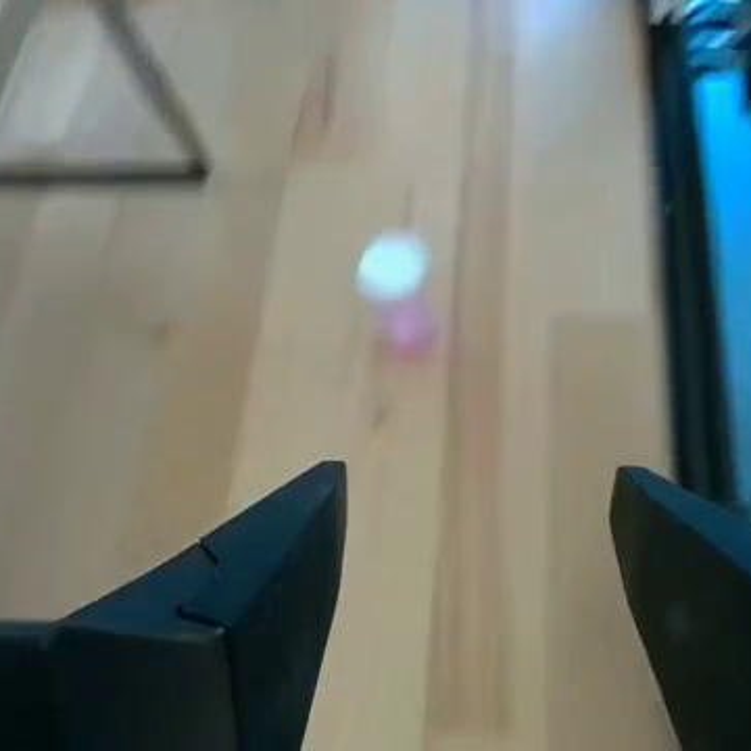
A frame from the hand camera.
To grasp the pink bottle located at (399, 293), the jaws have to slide left.
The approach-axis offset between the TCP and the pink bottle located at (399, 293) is 164 mm.
